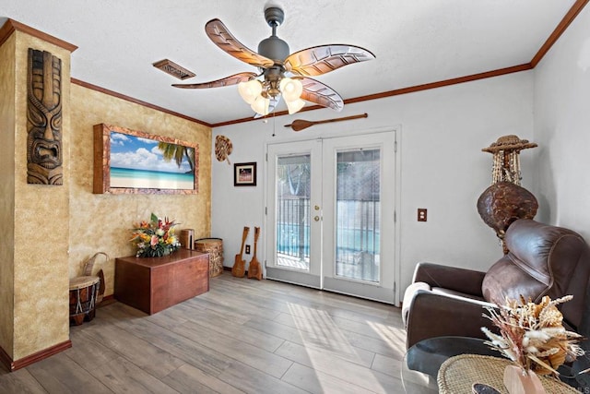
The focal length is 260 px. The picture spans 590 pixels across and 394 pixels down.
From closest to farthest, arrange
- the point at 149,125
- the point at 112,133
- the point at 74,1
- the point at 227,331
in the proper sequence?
the point at 74,1 < the point at 227,331 < the point at 112,133 < the point at 149,125

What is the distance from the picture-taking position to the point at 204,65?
235 centimetres

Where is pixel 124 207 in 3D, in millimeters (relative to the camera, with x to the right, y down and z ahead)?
(-2089, 125, 3164)

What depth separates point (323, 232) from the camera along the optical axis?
3367 mm

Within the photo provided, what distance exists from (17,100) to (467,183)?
3806mm

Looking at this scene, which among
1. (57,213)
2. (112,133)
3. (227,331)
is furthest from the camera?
(112,133)

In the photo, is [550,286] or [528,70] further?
[528,70]

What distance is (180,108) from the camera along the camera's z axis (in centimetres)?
353

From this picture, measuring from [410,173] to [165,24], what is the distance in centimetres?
261

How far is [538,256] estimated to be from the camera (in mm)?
1468

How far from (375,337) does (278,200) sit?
83.5 inches

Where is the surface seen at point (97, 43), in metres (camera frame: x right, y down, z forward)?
(-1.57, -1.21, 2.04)

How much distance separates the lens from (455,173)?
8.66ft

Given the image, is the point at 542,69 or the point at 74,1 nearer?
the point at 74,1

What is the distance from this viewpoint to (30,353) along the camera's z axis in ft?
6.23

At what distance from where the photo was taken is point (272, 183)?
379 centimetres

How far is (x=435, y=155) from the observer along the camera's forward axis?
8.96ft

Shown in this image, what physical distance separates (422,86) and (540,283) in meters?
2.14

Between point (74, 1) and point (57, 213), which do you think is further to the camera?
point (57, 213)

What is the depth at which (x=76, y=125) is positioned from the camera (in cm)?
275

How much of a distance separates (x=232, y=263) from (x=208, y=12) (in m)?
3.37

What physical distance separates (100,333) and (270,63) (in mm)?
2687

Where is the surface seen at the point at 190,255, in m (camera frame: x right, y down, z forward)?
(-1.31, 0.73, 3.23)
